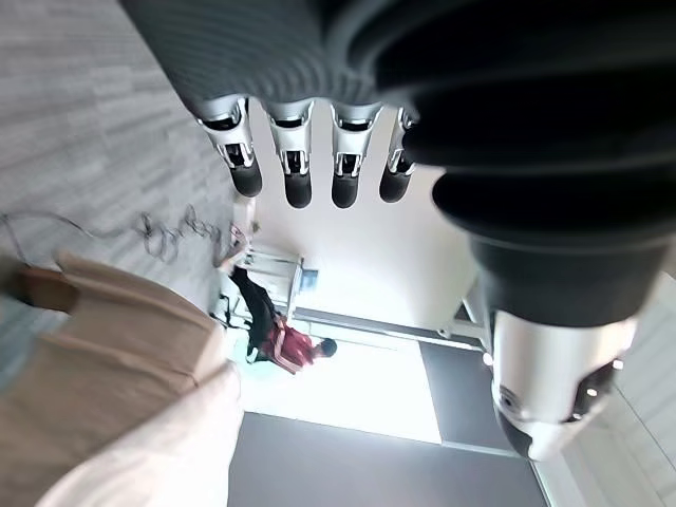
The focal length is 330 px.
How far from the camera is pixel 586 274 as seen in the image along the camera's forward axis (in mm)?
79

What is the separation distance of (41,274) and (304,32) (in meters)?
1.20

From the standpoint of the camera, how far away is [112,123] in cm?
119.5

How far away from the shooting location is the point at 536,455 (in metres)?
0.13

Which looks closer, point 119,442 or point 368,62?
point 368,62

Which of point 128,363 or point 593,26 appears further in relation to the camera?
point 128,363

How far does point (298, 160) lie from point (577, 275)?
0.372 feet

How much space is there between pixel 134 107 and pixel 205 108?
1.57 metres

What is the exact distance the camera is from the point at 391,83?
0.06 meters

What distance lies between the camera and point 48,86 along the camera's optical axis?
35.48 inches

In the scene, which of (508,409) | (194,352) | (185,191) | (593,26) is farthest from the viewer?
(185,191)

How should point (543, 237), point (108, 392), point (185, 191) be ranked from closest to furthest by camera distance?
point (543, 237) → point (108, 392) → point (185, 191)

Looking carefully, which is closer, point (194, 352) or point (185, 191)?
point (194, 352)

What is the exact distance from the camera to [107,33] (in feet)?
3.56

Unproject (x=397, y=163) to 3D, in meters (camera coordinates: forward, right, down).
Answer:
(0.143, 0.023, -0.047)

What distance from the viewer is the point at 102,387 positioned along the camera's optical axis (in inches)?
26.82

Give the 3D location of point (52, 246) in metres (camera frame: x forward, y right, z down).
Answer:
(1.012, -0.895, -0.077)

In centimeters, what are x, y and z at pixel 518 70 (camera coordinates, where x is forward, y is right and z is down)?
(5.4, 2.8, -3.3)

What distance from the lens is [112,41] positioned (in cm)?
112.2

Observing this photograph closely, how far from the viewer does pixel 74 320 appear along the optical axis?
2.581ft

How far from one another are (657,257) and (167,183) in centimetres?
190.7

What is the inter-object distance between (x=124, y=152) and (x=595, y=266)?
5.192 ft

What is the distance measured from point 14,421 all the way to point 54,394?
0.07 metres
